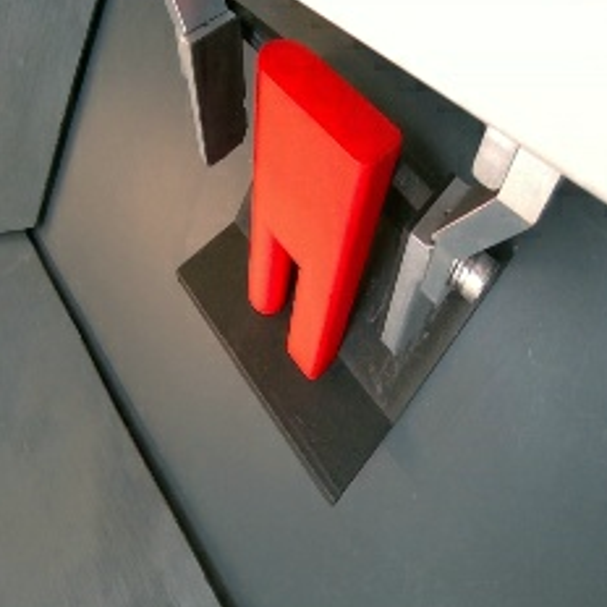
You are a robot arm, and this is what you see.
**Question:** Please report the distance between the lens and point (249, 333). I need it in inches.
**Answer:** 8.1

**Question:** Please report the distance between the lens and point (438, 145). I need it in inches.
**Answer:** 7.2

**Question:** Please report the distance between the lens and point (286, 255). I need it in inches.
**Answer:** 7.3

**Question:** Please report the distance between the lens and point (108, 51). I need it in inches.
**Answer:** 11.1

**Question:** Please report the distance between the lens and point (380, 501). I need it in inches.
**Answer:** 8.2

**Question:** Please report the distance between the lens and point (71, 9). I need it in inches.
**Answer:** 10.8

